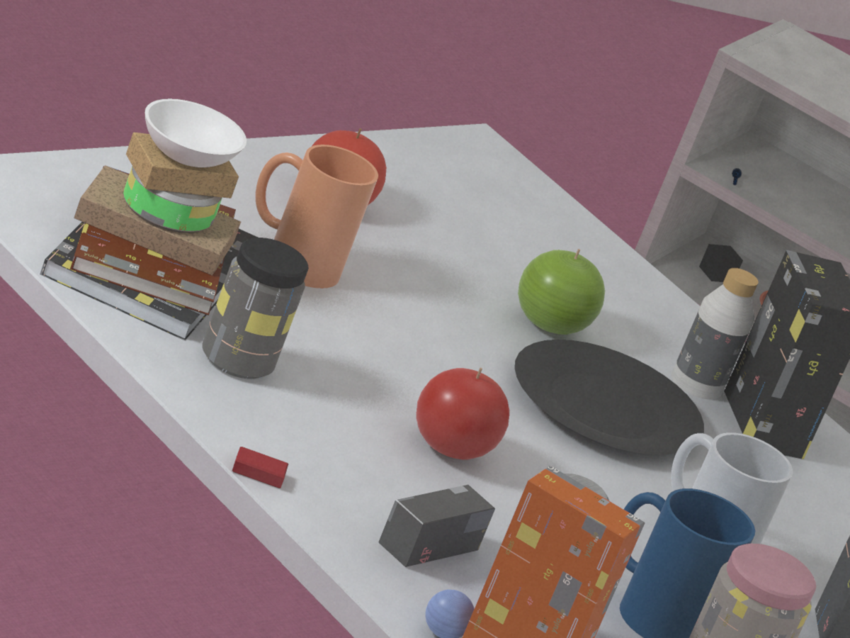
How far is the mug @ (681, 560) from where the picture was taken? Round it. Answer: 301 centimeters
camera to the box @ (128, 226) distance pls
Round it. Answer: 326 centimeters
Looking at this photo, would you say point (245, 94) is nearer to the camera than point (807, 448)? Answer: no
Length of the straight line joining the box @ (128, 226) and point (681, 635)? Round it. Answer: 63 centimeters
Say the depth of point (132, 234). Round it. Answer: 326 centimeters
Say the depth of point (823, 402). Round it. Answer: 338 centimeters
